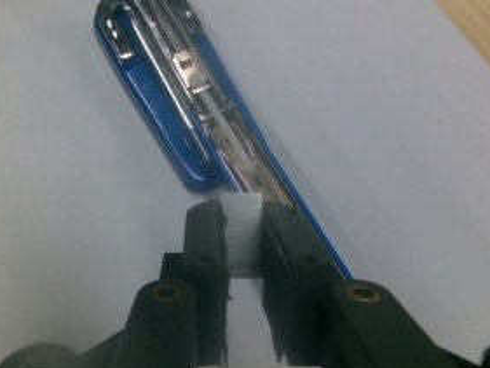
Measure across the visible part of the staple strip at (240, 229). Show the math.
True span: about 2.2 cm
Opposite edges: (240, 192), (240, 278)
Apparent span = 278 - 192 = 86 px
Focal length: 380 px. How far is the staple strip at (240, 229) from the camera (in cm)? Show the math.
Distance = focal length * true span / apparent span = 380 * 2.2 / 86 = 9.7 cm
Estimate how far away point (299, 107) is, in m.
0.222
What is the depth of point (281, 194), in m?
0.169
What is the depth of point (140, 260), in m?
0.190
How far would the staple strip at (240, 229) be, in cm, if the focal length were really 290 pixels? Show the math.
Distance = focal length * true span / apparent span = 290 * 2.2 / 86 = 7.4 cm
